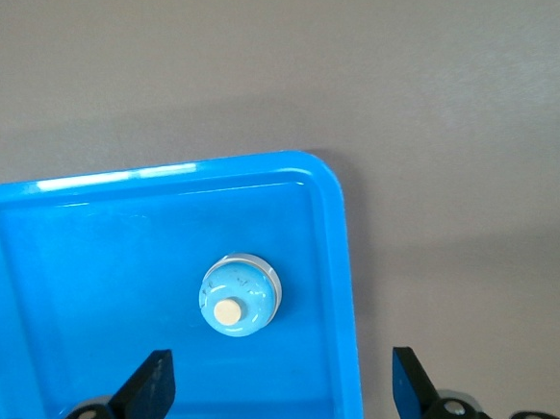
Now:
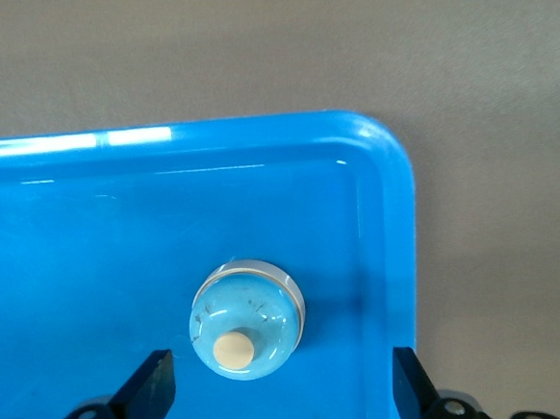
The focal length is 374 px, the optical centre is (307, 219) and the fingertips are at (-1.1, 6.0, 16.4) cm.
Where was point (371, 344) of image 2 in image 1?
[328, 313]
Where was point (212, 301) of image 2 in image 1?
[213, 279]
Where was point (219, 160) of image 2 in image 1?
[218, 185]
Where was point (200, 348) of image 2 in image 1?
[205, 312]
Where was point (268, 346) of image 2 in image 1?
[252, 310]
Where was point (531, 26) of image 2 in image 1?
[424, 88]
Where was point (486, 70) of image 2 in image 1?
[395, 118]
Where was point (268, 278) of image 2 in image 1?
[254, 265]
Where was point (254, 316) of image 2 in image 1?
[241, 289]
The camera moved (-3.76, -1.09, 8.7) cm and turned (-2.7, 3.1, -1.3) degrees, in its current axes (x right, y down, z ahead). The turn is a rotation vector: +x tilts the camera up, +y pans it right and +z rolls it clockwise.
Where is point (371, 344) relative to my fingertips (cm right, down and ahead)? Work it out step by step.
Match in image 1: (328, 313)
Lens distortion: small
With the camera's turn undone = (328, 313) rotated by (2.7, -3.1, 1.3) degrees = (306, 295)
Shift in x = 306 - 371 = -65 px
Pixels from centre = 306 - 307 = -1 px
Depth = (focal length * move right - pixels from centre * move ahead) / shift = (374 * (-3.76) - (-1) * 8.7) / (-65) = (-1406.24 - (-8.7)) / (-65) = -1397.54 / (-65) = 21.5 cm
Right of the camera = (x - centre x) * depth / focal length = (371 - 307) * 21.5 / 374 = 3.7 cm
Down from the camera = (y - centre y) * depth / focal length = (344 - 219) * 21.5 / 374 = 7.2 cm
From the fingertips = (right, down, depth) - fingertips = (3.7, 7.2, 21.5) - (-1.1, 6.0, 16.4) = (4.8, 1.2, 5.1) cm
Would the fingertips close on that exact spot? no
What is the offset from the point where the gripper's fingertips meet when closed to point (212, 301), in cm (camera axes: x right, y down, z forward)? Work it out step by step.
Match in image 1: (213, 279)
Lens distortion: small
With the camera's turn undone = (213, 279) rotated by (2.7, -3.1, 1.3) degrees = (191, 259)
Shift in y = 259 - 301 = -42 px
Pixels from centre = 259 - 219 = 40 px
Depth = (focal length * move down - pixels from centre * move ahead) / shift = (374 * (-1.09) - 40 * 8.7) / (-42) = (-407.66 - 348) / (-42) = -755.66 / (-42) = 18.0 cm
Right of the camera = (x - centre x) * depth / focal length = (212 - 307) * 18.0 / 374 = -4.6 cm
Down from the camera = (y - centre y) * depth / focal length = (301 - 219) * 18.0 / 374 = 3.9 cm
From the fingertips = (right, down, depth) - fingertips = (-4.6, 3.9, 18.0) - (-1.1, 6.0, 16.4) = (-3.5, -2.1, 1.6) cm
Would the fingertips close on that exact spot? no
